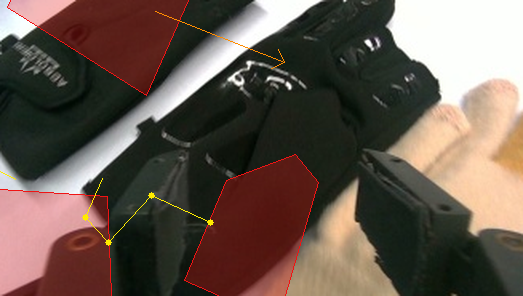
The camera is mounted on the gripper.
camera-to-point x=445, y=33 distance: 9.1 inches
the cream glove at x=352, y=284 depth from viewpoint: 5.1 inches
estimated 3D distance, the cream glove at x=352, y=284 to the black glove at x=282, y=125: 3.1 inches
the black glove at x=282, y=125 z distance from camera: 6.8 inches
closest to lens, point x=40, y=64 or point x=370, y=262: Point x=370, y=262
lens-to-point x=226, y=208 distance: 5.9 inches
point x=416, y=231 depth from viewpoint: 2.8 inches
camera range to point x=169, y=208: 2.9 inches
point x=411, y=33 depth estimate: 9.1 inches
